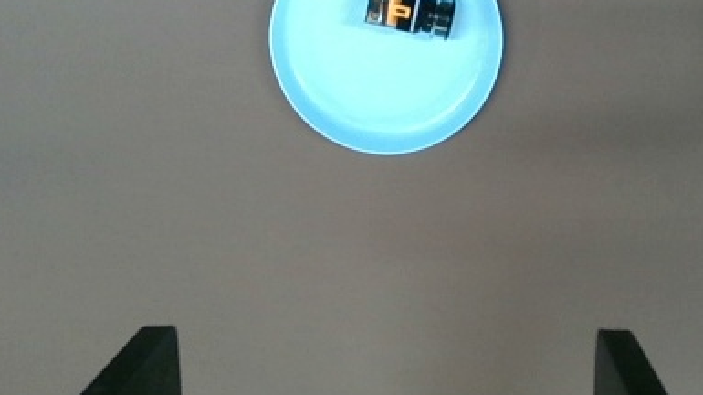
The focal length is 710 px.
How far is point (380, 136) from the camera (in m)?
0.589
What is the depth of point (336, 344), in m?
0.643
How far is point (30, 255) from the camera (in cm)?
62.8
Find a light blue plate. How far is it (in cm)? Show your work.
Position in the image: (382, 92)
Opposite edges: (271, 39), (503, 39)
Span in pixels = 503 - 271 = 232 px
Physical span ≈ 18.5 cm
Distance from the camera = focal length * physical span / span in pixels = 710 * 18.5 / 232 = 56.6 cm
